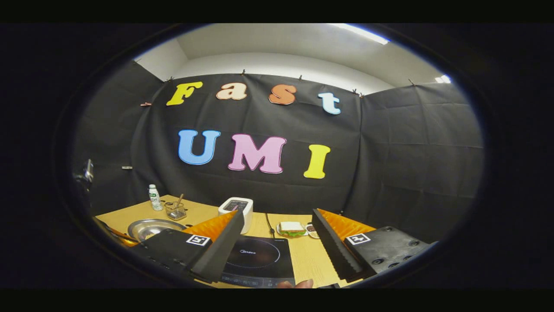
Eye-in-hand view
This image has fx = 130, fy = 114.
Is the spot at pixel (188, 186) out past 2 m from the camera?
no
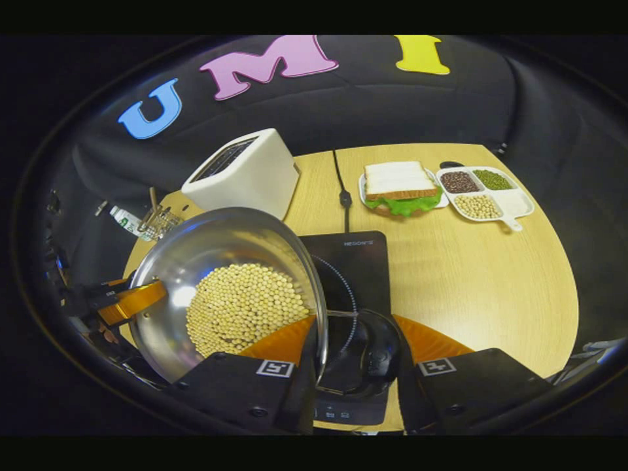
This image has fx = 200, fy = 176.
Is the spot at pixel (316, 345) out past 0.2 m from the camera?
no
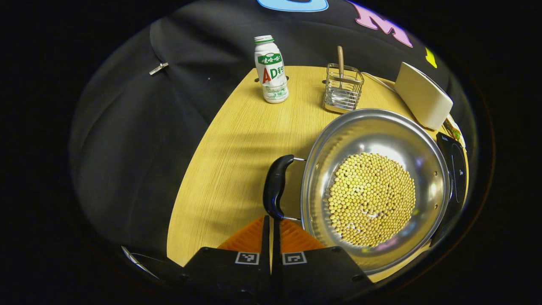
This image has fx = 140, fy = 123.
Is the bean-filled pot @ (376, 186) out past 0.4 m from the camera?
no
